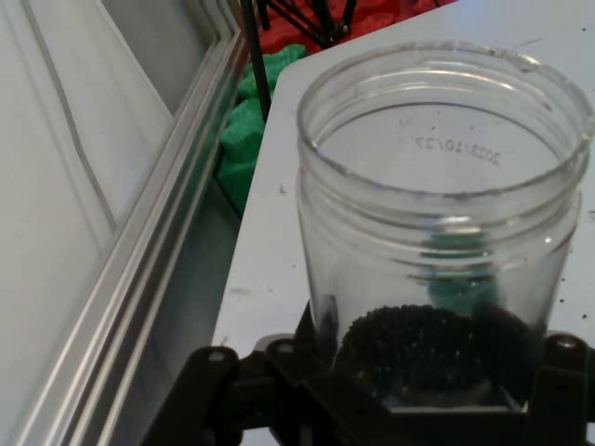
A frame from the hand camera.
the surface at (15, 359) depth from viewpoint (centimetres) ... 52.2
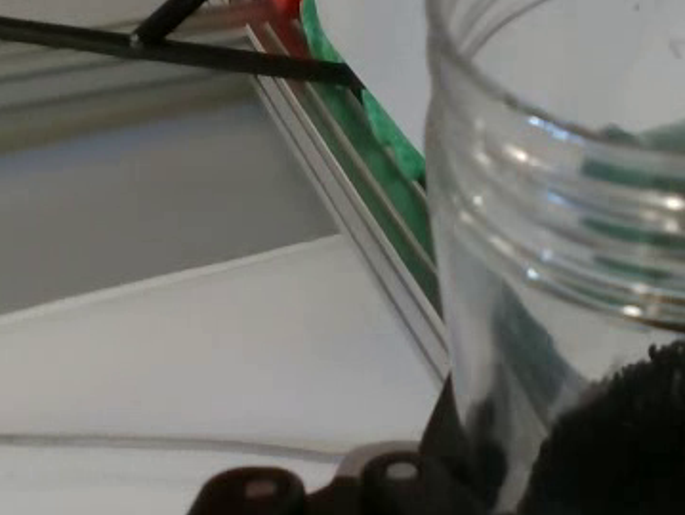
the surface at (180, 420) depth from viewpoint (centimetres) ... 78.8
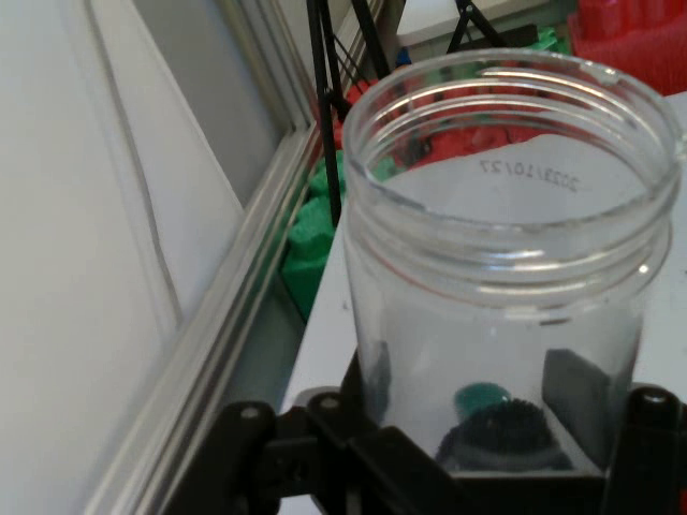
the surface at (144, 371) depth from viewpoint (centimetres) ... 74.6
